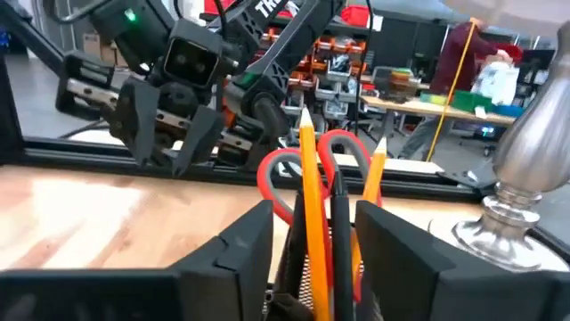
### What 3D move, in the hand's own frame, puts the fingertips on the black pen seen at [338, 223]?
Right by 14 mm; down by 19 mm; forward by 20 mm

